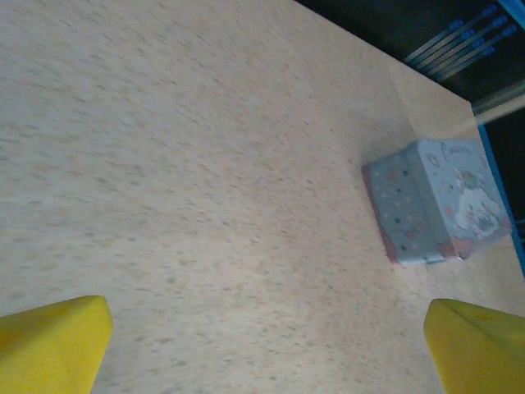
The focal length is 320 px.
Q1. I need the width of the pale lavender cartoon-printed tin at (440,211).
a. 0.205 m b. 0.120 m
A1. b

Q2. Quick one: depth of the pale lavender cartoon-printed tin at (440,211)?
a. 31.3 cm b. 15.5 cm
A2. a

